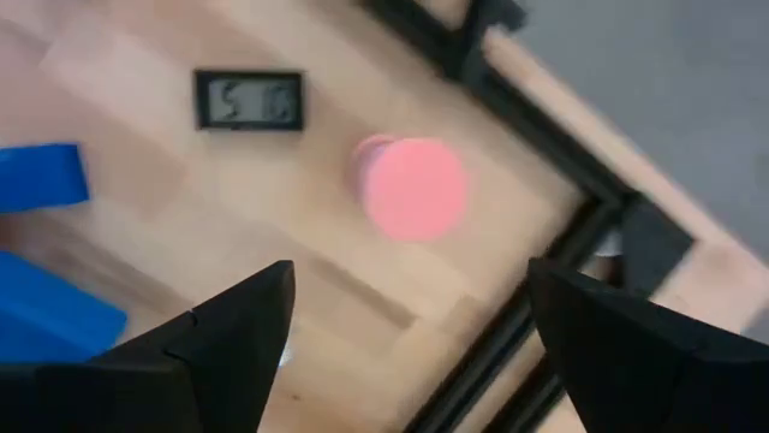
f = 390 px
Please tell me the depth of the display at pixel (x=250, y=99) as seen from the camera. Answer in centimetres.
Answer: 23 centimeters.
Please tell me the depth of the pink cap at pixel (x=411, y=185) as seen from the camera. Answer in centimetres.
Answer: 16 centimeters.
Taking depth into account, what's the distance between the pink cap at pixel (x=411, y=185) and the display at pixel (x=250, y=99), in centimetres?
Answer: 12 centimeters.
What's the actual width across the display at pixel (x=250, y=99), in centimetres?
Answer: 3 centimeters.
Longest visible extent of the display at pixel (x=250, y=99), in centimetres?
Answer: 6 centimeters.
